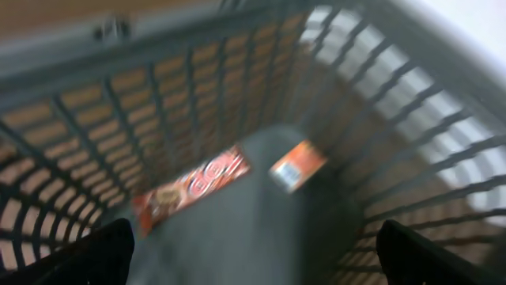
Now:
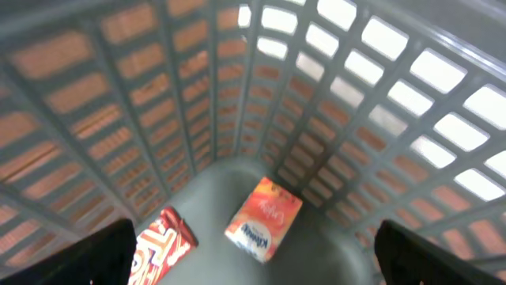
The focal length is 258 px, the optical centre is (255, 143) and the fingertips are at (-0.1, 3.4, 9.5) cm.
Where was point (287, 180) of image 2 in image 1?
[319, 145]
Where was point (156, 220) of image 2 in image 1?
[232, 147]
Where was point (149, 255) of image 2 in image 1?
[223, 168]
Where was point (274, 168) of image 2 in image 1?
[312, 135]
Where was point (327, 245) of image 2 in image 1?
[337, 195]
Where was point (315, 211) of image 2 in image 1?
[333, 171]
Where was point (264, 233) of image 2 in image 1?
[297, 171]
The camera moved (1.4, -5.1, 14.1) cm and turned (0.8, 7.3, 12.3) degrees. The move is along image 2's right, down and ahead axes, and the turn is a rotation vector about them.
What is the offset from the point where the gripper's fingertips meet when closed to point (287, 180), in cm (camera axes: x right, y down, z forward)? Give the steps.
In image 1: (319, 145)
Lens distortion: small
Corrected for the turn = (319, 145) rotated by (-0.8, -7.3, -12.3) degrees = (285, 139)
Disparity in y = 139 − 180 = -41 px
Pixels from centre = 139 − 143 = -4 px
Depth = (focal length × move down − pixels from centre × move ahead) ÷ disparity = (258 × (-5.1) − (-4) × 14.1) ÷ (-41) = (-1315.8 − (-56.4)) ÷ (-41) = -1259.4 ÷ (-41) = 30.7 cm
Right of the camera = (x − centre x) × depth ÷ focal length = (287 − 255) × 30.7 ÷ 258 = 3.8 cm
Down from the camera = (y − centre y) × depth ÷ focal length = (180 − 143) × 30.7 ÷ 258 = 4.4 cm
From the fingertips = (right, down, depth) − fingertips = (3.8, 4.4, 30.7) − (-0.1, 3.4, 9.5) = (3.9, 1.0, 21.2) cm
Would the fingertips close on that exact spot? no
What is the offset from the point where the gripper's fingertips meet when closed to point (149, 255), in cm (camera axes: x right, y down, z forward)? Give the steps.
In image 1: (223, 168)
Lens distortion: small
Corrected for the turn = (223, 168) rotated by (-0.8, -7.3, -12.3) degrees = (196, 182)
Disparity in y = 182 − 255 = -73 px
Pixels from centre = 182 − 143 = 39 px
Depth = (focal length × move down − pixels from centre × move ahead) ÷ disparity = (258 × (-5.1) − 39 × 14.1) ÷ (-73) = (-1315.8 − 549.9) ÷ (-73) = -1865.7 ÷ (-73) = 25.6 cm
Right of the camera ≈ -10.7 cm
Down from the camera ≈ 11.2 cm
From the fingertips = (right, down, depth) − fingertips = (-10.7, 11.2, 25.6) − (-0.1, 3.4, 9.5) = (-10.6, 7.8, 16.1) cm
Would the fingertips close on that exact spot? no
